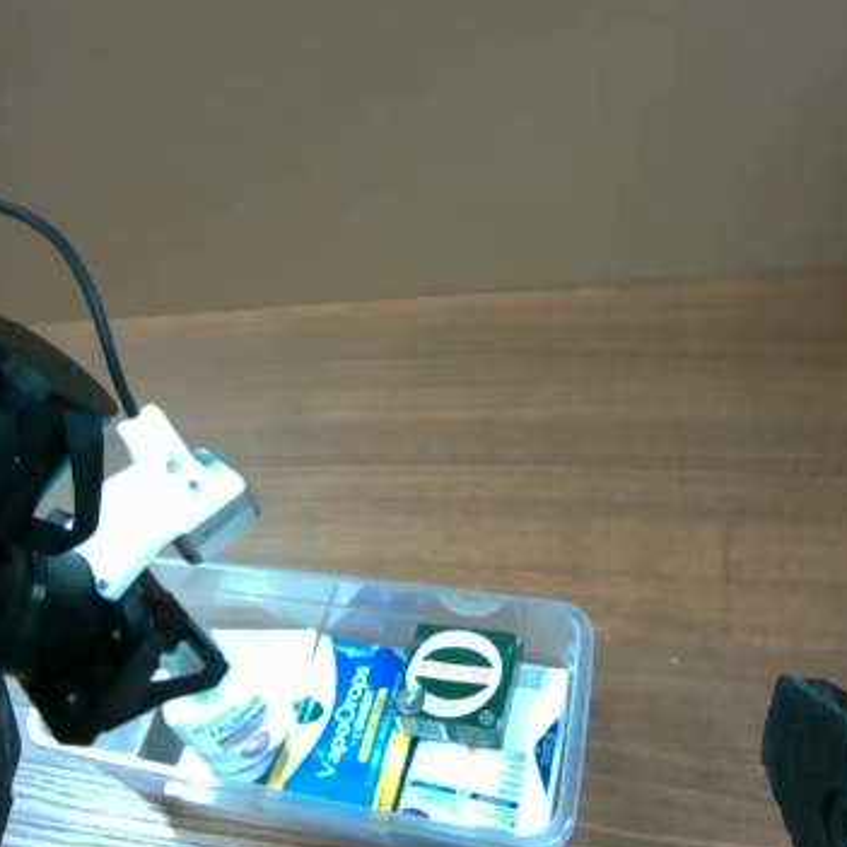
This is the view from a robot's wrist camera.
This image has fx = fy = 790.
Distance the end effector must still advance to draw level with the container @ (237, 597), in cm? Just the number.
34.6

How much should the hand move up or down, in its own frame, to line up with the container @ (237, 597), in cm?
24.6 down

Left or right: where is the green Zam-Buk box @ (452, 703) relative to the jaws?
right

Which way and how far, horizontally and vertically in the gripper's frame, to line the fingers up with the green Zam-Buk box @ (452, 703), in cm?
2.2 right; 25.5 down

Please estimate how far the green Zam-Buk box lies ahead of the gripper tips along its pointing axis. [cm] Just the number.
26.2

